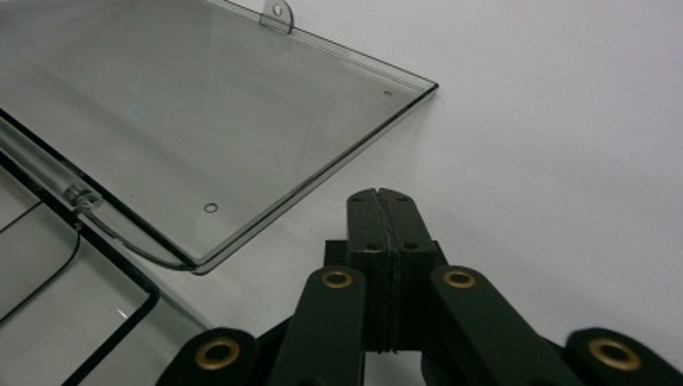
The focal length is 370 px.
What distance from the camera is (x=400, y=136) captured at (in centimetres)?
14.3

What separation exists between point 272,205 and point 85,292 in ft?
0.204

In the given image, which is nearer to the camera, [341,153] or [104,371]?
[104,371]

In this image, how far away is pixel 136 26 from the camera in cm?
19.5

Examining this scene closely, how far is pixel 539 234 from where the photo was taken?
0.382 feet

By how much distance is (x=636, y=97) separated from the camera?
0.487 feet

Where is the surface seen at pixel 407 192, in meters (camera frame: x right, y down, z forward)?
(0.023, 0.000, 0.128)

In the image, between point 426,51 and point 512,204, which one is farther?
point 426,51

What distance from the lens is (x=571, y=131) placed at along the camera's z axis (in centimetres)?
14.0

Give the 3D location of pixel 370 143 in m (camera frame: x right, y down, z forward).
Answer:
(0.011, -0.019, 0.141)

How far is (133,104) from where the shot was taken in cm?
16.1

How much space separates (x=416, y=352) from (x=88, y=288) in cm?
9.9

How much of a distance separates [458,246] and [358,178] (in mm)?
41

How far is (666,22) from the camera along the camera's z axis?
17.5 centimetres

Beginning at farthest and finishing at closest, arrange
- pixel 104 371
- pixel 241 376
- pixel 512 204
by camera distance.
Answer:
pixel 512 204
pixel 104 371
pixel 241 376

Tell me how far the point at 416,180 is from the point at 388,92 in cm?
4.7

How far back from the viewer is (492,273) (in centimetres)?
11.0

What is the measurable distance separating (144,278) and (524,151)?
0.450 feet

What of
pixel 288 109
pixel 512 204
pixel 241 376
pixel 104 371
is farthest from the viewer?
pixel 288 109

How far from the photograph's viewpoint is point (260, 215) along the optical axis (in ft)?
0.412

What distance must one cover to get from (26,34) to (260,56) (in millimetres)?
130

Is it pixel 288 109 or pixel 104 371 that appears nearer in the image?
pixel 104 371

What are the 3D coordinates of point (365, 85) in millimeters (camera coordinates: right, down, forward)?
(10, -47, 160)
